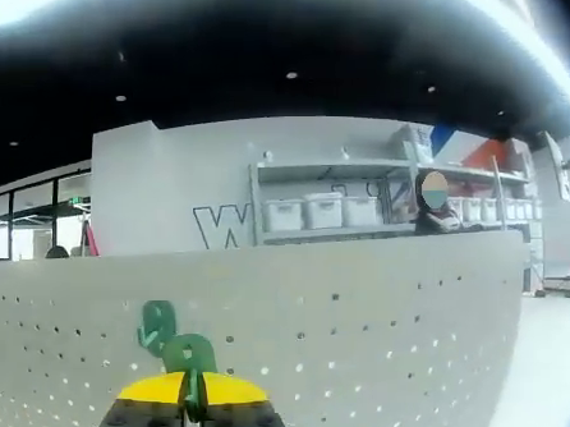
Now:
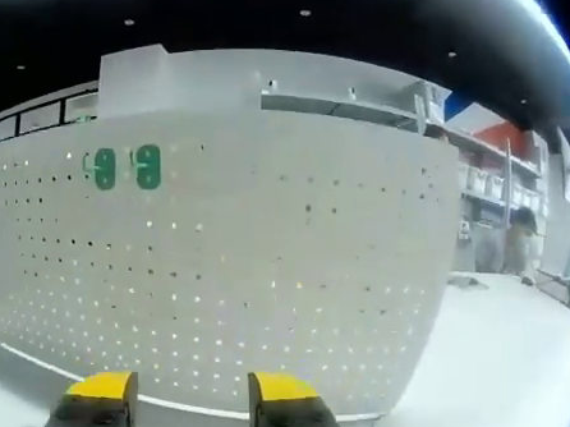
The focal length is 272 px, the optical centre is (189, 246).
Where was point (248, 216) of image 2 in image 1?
[357, 377]
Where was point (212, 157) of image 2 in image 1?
[320, 315]
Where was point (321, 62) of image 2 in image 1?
[309, 124]
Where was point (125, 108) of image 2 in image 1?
[120, 189]
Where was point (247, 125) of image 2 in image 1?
[360, 266]
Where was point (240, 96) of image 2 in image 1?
[235, 170]
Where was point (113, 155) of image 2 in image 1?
[171, 314]
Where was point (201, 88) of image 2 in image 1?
[194, 165]
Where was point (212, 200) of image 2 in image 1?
[318, 367]
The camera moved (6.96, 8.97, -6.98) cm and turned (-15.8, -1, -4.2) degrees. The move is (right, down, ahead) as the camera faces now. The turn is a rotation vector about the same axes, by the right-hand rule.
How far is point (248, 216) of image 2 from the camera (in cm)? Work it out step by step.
In image 1: (357, 377)
Lens distortion: too large to triangulate
Depth ≈ 24.9 cm
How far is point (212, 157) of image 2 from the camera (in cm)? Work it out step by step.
In image 1: (320, 315)
Lens distortion: too large to triangulate
Depth ≈ 24.4 cm
